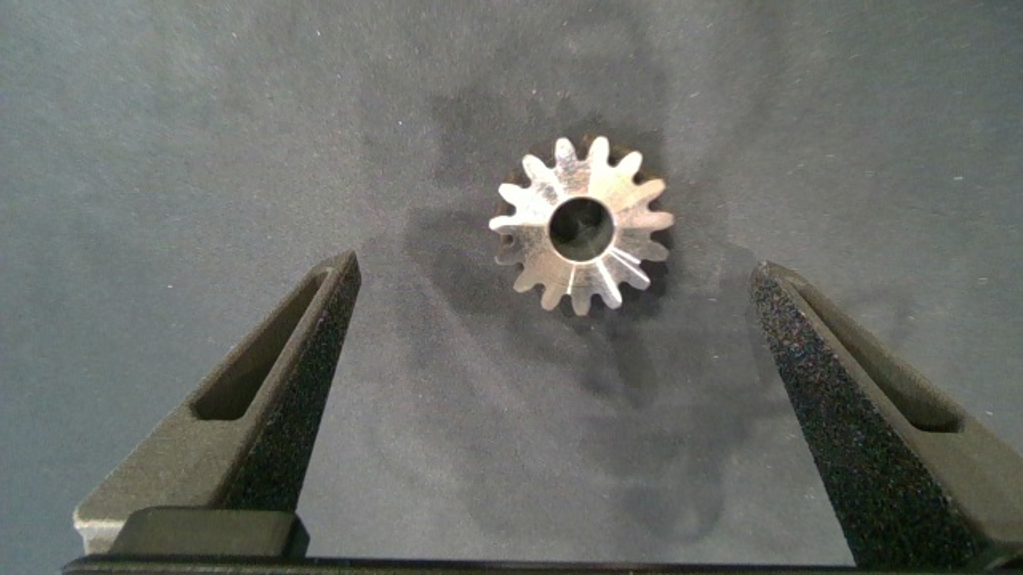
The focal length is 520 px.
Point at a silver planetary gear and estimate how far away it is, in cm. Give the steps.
Pixel: (577, 230)
Endpoints: (561, 140), (598, 292)
Apparent span = sqrt((598 - 561)^2 + (292 - 140)^2) = 156 px
True span ≈ 3.8 cm
Distance = focal length * true span / apparent span = 520 * 3.8 / 156 = 12.7 cm
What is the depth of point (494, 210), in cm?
14.3
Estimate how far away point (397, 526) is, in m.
0.18
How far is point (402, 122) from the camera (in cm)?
13.6
